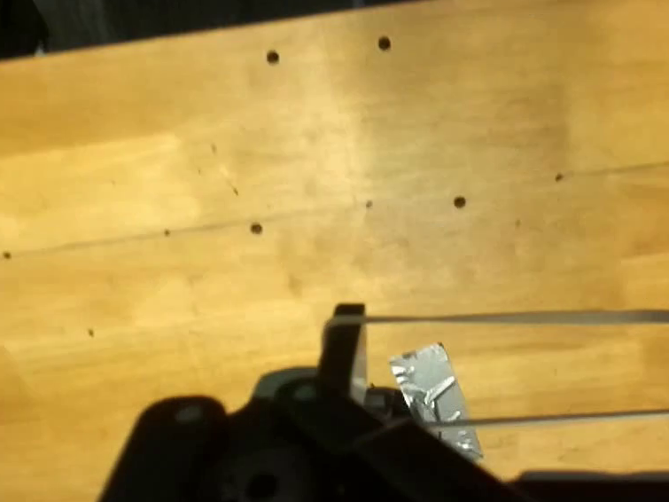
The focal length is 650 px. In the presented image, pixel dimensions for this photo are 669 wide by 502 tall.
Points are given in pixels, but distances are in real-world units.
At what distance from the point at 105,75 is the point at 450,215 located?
0.27 m

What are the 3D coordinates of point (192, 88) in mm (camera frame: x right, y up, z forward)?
(-102, 119, 490)

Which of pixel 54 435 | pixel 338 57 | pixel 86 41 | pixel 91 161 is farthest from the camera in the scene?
pixel 86 41

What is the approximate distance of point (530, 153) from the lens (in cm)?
47.8

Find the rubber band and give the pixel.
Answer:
(548,317)

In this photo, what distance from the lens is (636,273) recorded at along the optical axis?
19.88 inches

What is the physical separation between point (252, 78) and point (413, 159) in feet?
0.43

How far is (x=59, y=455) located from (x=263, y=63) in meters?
0.40

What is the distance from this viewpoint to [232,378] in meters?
0.58

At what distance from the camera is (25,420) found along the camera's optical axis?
24.34 inches

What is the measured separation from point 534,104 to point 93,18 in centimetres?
129.6

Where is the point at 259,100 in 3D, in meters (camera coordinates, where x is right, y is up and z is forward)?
(-0.054, 0.111, 0.487)

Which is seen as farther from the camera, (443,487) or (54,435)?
(54,435)

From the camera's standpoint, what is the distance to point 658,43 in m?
0.44

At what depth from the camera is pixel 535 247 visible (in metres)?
0.51

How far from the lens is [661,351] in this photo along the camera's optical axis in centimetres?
53.0

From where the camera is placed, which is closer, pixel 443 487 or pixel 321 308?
pixel 443 487

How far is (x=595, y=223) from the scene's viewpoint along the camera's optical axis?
0.49 m
